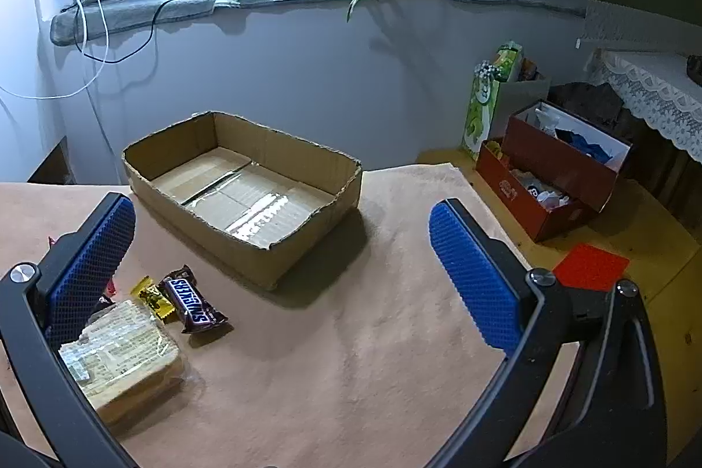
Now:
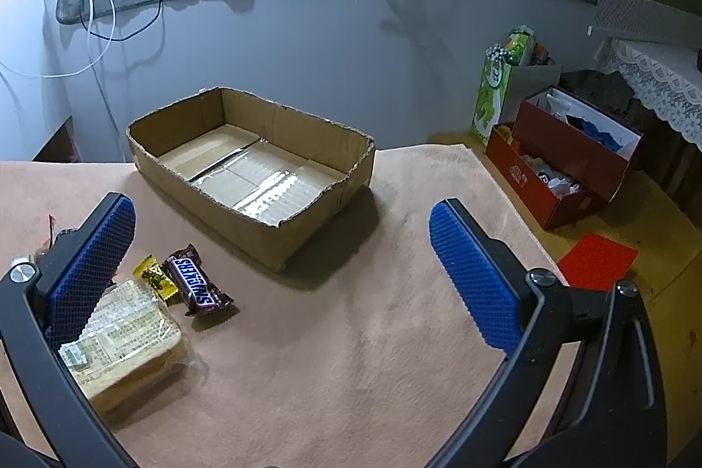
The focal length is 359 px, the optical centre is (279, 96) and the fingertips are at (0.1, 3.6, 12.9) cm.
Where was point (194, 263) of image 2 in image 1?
[189, 284]
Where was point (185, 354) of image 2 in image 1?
[183, 369]
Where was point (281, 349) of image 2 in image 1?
[275, 362]
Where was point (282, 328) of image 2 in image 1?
[275, 344]
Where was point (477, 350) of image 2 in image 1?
[465, 360]
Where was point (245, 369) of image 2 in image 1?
[241, 381]
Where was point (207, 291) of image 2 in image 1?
[202, 310]
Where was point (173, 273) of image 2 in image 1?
[170, 293]
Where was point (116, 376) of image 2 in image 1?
[118, 390]
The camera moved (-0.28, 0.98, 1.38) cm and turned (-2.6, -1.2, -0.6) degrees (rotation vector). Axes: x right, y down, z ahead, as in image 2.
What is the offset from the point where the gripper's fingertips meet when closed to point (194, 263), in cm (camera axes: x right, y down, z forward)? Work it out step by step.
In image 1: (189, 284)
Lens distortion: too large to triangulate
Depth by eye ≈ 28.6 cm
Right of the camera ≈ -7.6 cm
Down from the camera ≈ 14.7 cm
Offset = (right, down, depth) - fingertips = (-7.6, 14.7, 28.6) - (0.1, 3.6, 12.9) = (-7.7, 11.1, 15.7) cm
Would the fingertips close on that exact spot? no
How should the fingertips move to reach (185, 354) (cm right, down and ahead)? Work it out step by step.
In image 1: (183, 369)
Lens distortion: too large to triangulate
Depth by eye ≈ 19.8 cm
Right of the camera ≈ -6.6 cm
Down from the camera ≈ 18.1 cm
Offset = (right, down, depth) - fingertips = (-6.6, 18.1, 19.8) - (0.1, 3.6, 12.9) = (-6.7, 14.5, 6.9) cm
Would the fingertips close on that exact spot? no
